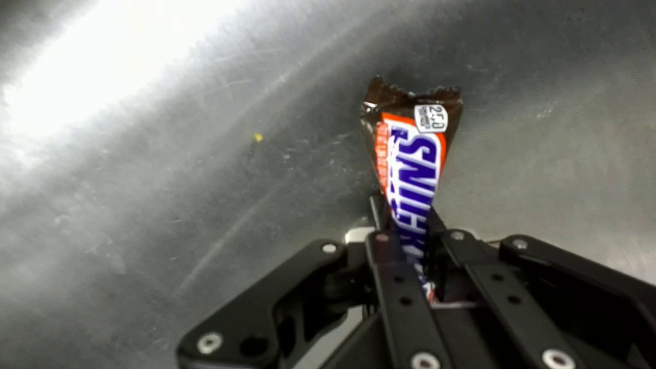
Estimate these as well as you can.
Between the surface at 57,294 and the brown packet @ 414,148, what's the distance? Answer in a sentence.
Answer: The real-world distance between the surface at 57,294 and the brown packet @ 414,148 is approximately 17.6 cm.
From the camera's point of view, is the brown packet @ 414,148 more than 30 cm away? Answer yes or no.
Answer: no
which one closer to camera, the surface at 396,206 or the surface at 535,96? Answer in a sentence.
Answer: Between the surface at 396,206 and the surface at 535,96, the one closer to the camera is the surface at 396,206.
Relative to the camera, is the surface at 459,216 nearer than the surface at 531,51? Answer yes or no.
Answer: no
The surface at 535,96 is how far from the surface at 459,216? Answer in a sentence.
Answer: A straight line from the surface at 459,216 to the surface at 535,96 would be 6.4 cm long.
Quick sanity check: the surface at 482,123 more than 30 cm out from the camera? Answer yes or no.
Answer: no
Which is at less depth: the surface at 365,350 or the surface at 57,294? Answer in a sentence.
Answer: In this photo, of the surface at 365,350 and the surface at 57,294, the one closer to the camera is the surface at 365,350.
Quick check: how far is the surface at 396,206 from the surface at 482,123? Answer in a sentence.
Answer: Measured point to point, the surface at 396,206 and the surface at 482,123 are 6.3 cm apart.
